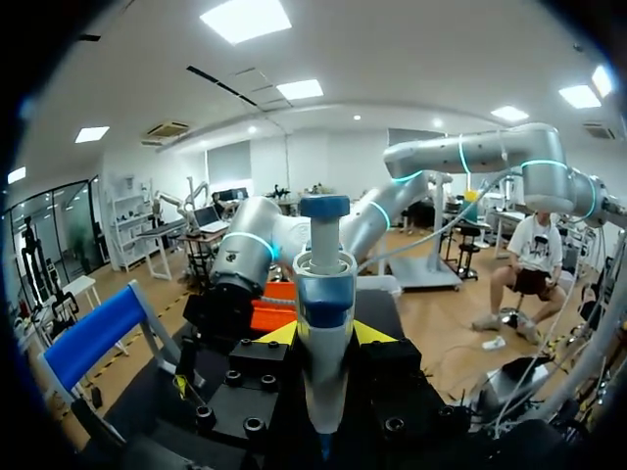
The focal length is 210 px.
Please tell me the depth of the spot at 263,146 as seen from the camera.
about 5.05 m

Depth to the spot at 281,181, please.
about 5.28 m

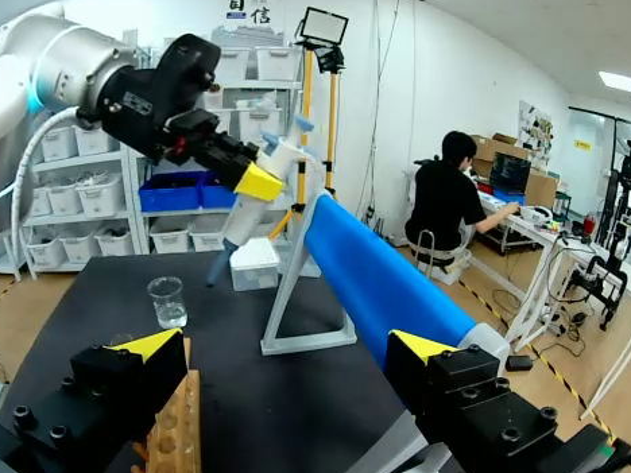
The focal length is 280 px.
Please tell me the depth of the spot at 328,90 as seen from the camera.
about 2.20 m

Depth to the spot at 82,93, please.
about 0.16 m

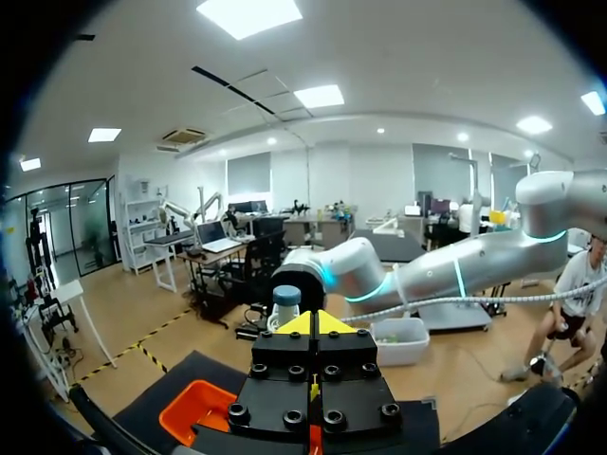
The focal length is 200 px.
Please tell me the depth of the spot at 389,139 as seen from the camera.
about 3.99 m

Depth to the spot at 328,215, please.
about 3.87 m

